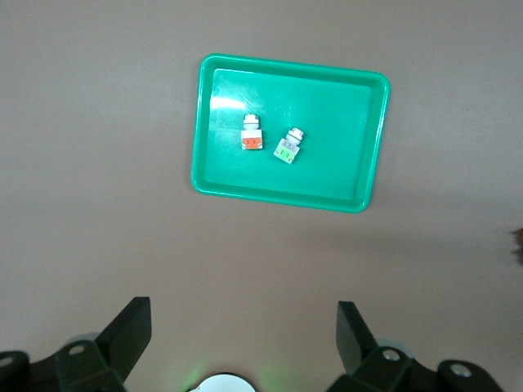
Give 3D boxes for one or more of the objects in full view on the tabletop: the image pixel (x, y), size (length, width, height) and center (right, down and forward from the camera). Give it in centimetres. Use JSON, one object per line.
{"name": "green plastic tray", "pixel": [340, 113], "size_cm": [33.4, 25.1, 2.2], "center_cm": [4.6, -11.2, 58.7]}

